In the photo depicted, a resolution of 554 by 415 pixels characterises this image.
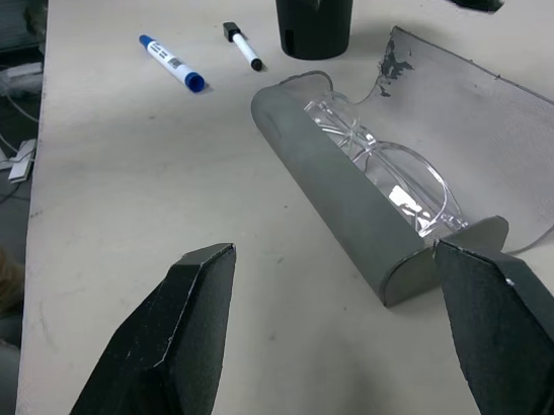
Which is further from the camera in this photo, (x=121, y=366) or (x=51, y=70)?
(x=51, y=70)

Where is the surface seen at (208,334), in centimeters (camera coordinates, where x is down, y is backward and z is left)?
(2.4, -7.4, 1.3)

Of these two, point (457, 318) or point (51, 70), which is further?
point (51, 70)

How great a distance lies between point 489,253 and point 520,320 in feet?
0.056

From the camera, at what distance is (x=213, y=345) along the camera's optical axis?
78mm

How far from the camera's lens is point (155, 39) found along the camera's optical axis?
0.995 feet

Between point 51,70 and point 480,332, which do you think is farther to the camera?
point 51,70

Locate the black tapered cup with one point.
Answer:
[314, 12]

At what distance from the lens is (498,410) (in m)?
0.068

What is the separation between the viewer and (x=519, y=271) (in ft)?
0.226

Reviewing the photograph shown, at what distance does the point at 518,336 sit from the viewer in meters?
0.063

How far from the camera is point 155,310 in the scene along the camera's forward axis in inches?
2.54

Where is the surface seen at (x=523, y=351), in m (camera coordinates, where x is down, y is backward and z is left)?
(0.023, -0.062, -0.039)

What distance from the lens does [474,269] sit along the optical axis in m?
0.078

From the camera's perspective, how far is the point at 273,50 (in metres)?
0.295

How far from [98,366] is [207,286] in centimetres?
2.2

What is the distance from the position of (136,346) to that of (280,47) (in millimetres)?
280

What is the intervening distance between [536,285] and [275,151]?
5.56 inches
